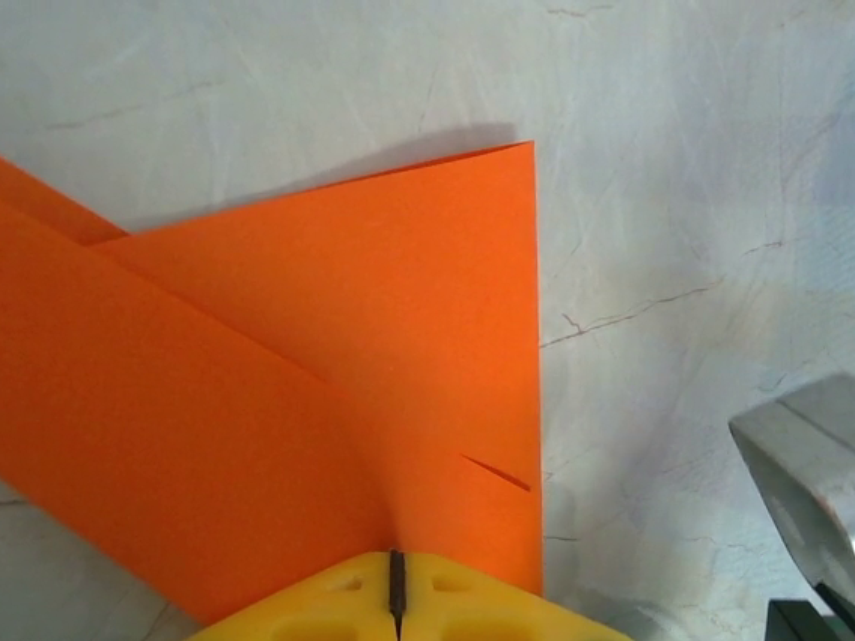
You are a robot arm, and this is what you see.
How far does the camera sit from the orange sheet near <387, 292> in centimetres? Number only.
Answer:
7.9
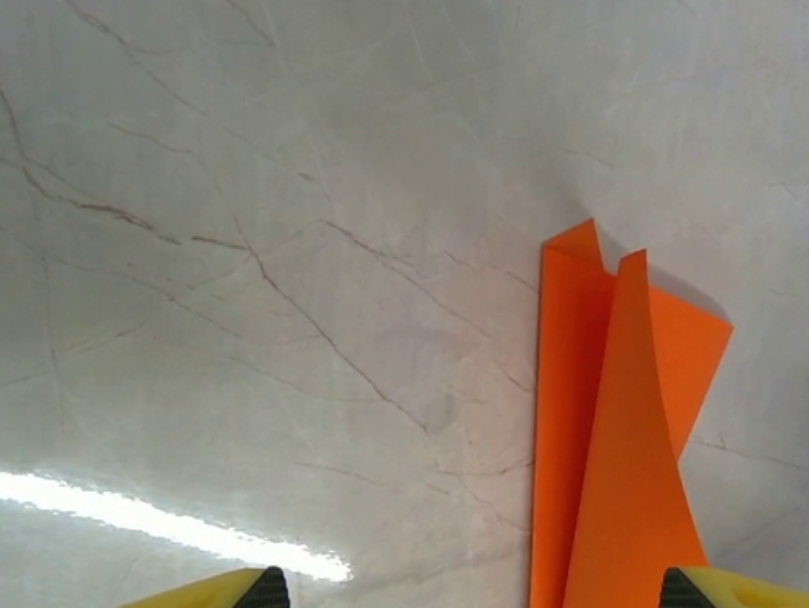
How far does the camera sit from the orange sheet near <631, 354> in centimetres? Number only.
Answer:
15.3
